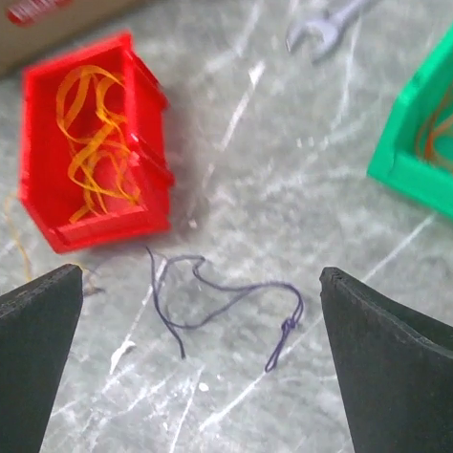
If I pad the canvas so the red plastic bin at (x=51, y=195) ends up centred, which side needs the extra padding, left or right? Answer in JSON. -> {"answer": "left"}
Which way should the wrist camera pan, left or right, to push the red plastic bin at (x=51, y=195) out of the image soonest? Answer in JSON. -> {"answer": "right"}
